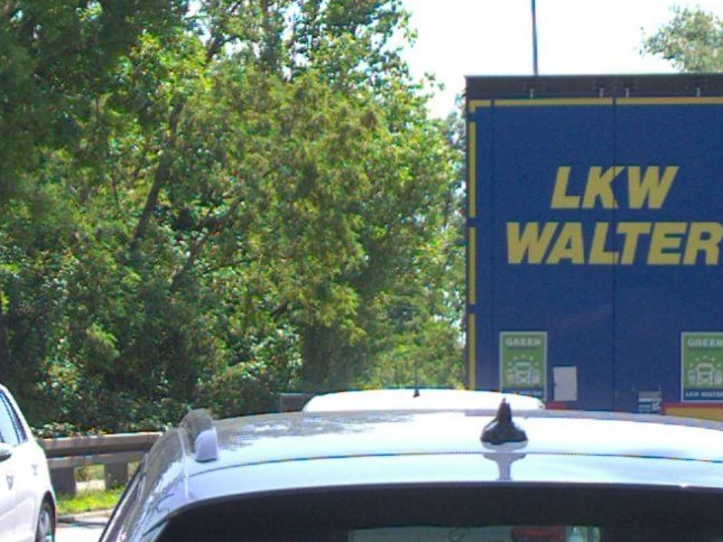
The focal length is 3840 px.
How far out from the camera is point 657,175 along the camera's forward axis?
1283 inches

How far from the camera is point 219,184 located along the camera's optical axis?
55.7 metres

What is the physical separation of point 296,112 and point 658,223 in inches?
1020

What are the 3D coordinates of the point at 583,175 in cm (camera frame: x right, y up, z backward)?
(188, 81, -3271)

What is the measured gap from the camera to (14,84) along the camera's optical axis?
127ft

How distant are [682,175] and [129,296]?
21.9 metres

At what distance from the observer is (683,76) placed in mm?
32620

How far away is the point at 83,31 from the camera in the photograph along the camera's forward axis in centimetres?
3903

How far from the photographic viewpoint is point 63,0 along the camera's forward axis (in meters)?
38.7

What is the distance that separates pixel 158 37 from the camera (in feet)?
133

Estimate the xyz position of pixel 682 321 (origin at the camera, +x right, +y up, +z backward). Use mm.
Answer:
(2704, -428, -32516)

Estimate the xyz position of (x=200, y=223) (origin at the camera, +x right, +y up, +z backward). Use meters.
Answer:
(-2.36, 0.68, -56.09)

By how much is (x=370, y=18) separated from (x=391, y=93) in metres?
2.09

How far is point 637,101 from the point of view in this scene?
32630mm

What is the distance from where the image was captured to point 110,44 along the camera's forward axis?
4030 cm
